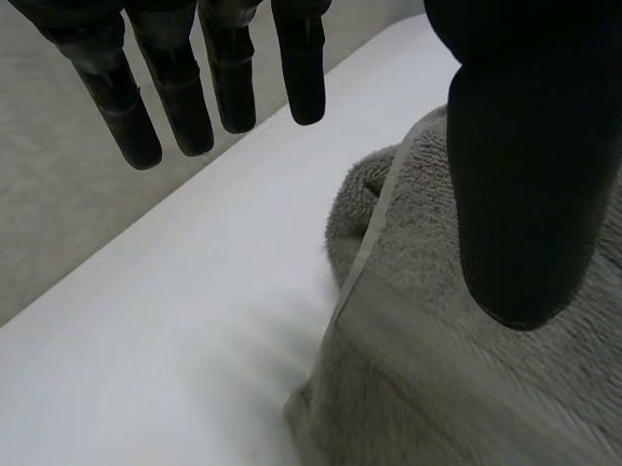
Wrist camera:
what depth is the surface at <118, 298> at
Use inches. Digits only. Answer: 18.6
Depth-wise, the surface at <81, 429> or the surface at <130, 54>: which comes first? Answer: surface at <81, 429>
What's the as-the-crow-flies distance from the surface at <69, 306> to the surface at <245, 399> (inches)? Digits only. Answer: 14.3
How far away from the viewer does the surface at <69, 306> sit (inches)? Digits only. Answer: 20.5
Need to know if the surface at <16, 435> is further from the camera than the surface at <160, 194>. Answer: no
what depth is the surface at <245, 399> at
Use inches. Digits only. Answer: 10.5
